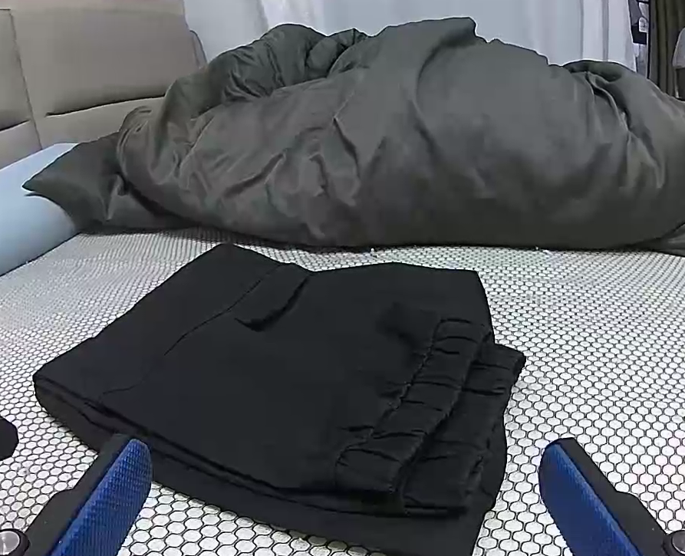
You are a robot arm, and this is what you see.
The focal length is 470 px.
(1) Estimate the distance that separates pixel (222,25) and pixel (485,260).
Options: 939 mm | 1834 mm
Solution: 1834 mm
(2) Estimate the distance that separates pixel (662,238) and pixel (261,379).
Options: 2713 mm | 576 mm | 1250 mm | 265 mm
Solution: 576 mm
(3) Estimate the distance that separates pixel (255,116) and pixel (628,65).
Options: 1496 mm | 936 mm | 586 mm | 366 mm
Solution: 1496 mm
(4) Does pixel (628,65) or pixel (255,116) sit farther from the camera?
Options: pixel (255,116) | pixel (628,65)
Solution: pixel (628,65)
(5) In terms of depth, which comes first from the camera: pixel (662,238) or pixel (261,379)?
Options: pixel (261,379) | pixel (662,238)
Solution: pixel (261,379)
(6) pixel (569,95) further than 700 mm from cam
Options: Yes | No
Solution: No
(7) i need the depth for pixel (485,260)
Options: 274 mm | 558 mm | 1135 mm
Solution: 558 mm
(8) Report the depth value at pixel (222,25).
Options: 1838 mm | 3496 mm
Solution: 1838 mm
